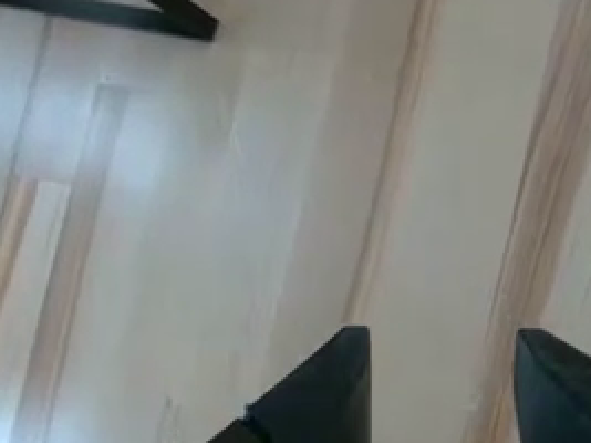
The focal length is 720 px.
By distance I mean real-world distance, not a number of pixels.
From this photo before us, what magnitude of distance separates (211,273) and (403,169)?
9.8cm

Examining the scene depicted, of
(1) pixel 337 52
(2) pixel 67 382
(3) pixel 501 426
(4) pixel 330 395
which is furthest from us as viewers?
(2) pixel 67 382

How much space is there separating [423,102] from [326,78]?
0.046 m

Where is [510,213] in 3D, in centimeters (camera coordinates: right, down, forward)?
(7.8, -0.3, 25.3)

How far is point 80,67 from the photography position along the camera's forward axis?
378mm

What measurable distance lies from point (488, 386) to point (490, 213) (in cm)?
6.2

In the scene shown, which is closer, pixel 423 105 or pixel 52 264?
pixel 423 105

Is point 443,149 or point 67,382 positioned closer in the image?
point 443,149

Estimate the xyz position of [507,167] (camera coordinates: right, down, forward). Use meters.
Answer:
(0.078, -0.020, 0.256)

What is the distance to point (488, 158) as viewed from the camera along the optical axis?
0.261 meters

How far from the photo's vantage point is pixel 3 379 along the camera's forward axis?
1.228 feet

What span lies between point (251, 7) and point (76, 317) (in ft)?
0.548

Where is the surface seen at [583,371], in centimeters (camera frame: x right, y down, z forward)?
(3.5, 1.8, 8.4)

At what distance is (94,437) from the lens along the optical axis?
0.339 m

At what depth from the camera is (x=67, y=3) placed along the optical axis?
39.0 cm

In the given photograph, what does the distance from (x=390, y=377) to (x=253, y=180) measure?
0.340ft

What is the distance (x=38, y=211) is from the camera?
14.89 inches

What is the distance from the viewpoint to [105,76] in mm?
368

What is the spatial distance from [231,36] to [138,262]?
0.366 ft

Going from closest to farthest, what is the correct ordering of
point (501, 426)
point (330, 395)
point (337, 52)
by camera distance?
point (330, 395)
point (501, 426)
point (337, 52)

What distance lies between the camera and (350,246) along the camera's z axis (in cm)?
28.5

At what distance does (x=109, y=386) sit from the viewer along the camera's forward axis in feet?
1.109
